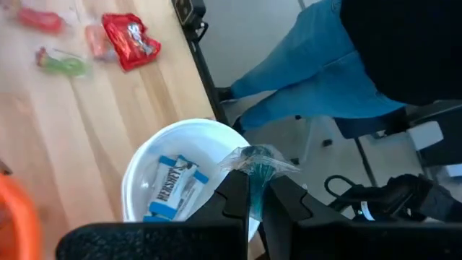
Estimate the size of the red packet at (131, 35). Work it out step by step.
True size ≈ 7.7 cm
Opposite edges: (122, 14), (144, 64)
Size in pixels = √((144 - 122)² + (64 - 14)²) = 55 px
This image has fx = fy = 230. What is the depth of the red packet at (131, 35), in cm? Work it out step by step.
Distance = focal length · true size / size in pixels = 230 · 7.7 / 55 = 32.2 cm
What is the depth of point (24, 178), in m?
0.257
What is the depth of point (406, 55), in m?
0.480
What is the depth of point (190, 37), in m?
0.406
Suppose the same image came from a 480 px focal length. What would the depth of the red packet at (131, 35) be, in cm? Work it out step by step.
Distance = focal length · true size / size in pixels = 480 · 7.7 / 55 = 67.2 cm
